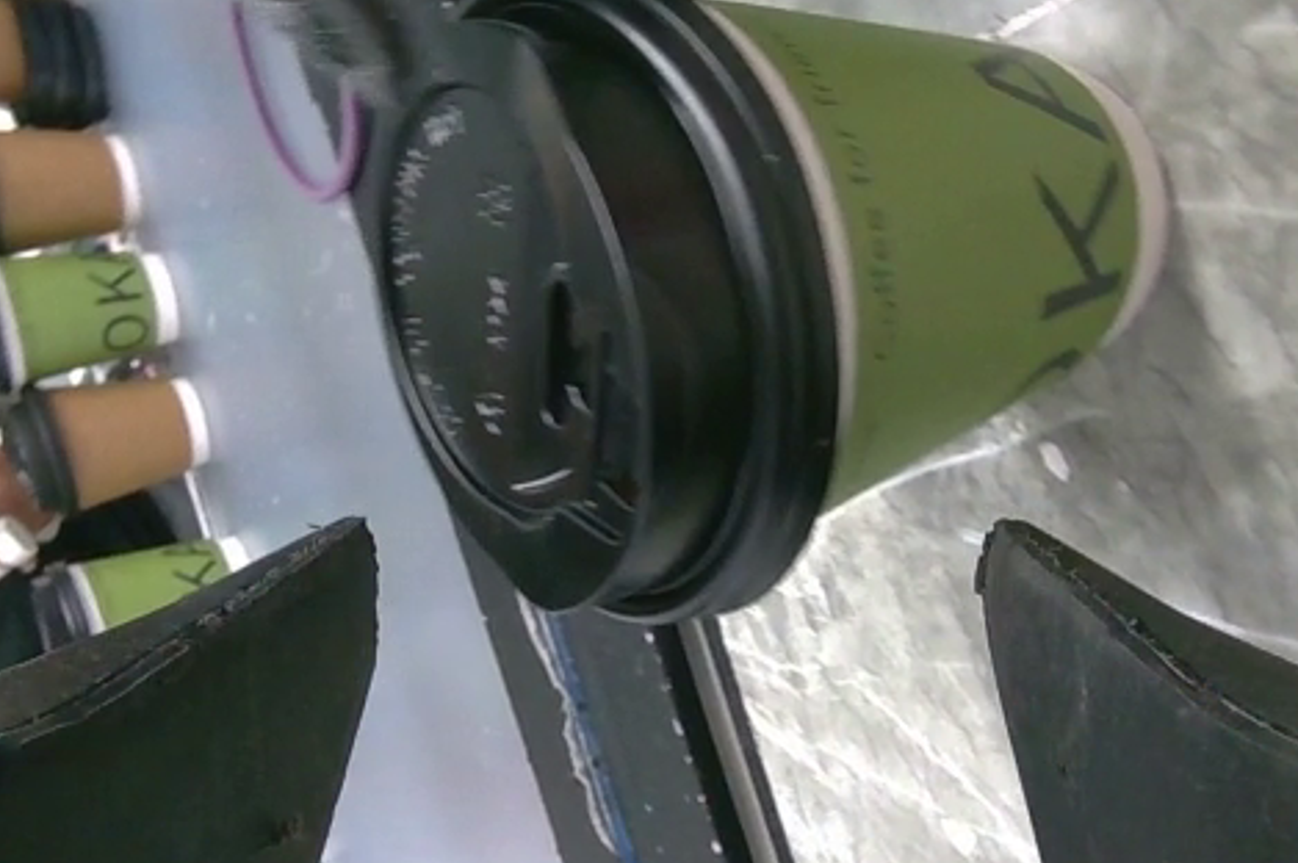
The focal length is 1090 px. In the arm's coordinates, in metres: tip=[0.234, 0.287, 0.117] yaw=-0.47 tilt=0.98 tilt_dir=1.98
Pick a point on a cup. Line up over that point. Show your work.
Cup: pixel (823, 239)
Going straight down, the gripper lands at: (679, 546)
Gap right in the image ≈ 0.023 m
Gap up in the image ≈ 0.044 m
Image right, in the arm's axes = (cos(yaw), sin(yaw)) = (cos(-0.47), sin(-0.47)) = (0.892, -0.453)
Image up, in the arm's axes = (-sin(yaw), cos(yaw)) = (0.453, 0.892)
Move = gap right × image right + gap up × image up = 0.023 × (0.892, -0.453) + 0.044 × (0.453, 0.892) = (0.040, 0.029) m
Target = tip + move = (0.234, 0.287) + (0.040, 0.029) = (0.274, 0.316) m
Length of the move = √(0.040² + 0.029²) = 0.049 m
Lined up before moving (within 0.02 m)? 0.049 ≥ 0.02, so no
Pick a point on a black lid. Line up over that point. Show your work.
Black lid: pixel (607, 272)
Going straight down, the gripper lands at: (679, 546)
Gap right in the image ≈ 0.011 m (as if seen from straight overhead; perspective puts the point's pixel left of the landing spot)
Gap up in the image ≈ 0.042 m
Image right, in the arm's axes = (cos(yaw), sin(yaw)) = (cos(-0.47), sin(-0.47)) = (0.892, -0.453)
Image up, in the arm's axes = (-sin(yaw), cos(yaw)) = (0.453, 0.892)
Move = gap right × image right + gap up × image up = 0.011 × (0.892, -0.453) + 0.042 × (0.453, 0.892) = (0.029, 0.032) m
Target = tip + move = (0.234, 0.287) + (0.029, 0.032) = (0.263, 0.319) m
Length of the move = √(0.029² + 0.032²) = 0.043 m
Lined up before moving (within 0.02 m)? 0.043 ≥ 0.02, so no
